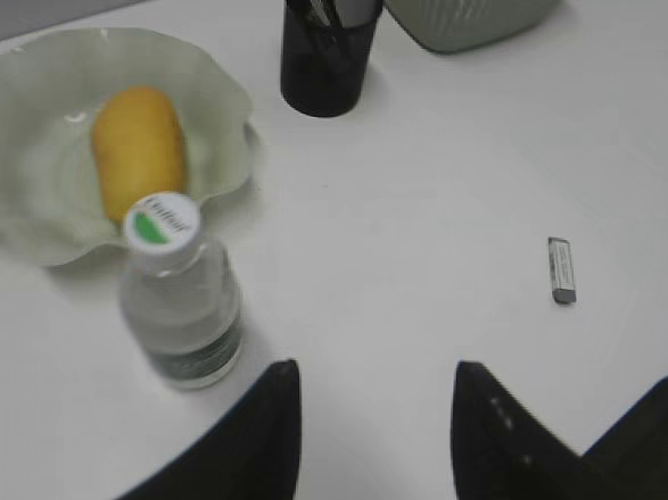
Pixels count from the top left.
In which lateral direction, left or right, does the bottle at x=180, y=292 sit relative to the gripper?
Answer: left
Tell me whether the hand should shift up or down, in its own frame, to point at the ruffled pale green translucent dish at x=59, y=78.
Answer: up
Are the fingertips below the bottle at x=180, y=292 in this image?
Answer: yes
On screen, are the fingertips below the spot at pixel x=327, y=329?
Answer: yes
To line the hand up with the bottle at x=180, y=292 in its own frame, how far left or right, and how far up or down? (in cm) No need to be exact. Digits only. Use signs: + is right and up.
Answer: (-9, -4)
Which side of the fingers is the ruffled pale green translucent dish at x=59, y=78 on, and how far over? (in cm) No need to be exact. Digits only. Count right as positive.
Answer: -25
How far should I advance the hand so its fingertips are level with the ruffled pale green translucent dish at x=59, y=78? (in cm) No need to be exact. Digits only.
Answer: 37
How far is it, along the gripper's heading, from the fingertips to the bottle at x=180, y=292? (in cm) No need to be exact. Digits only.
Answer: 15
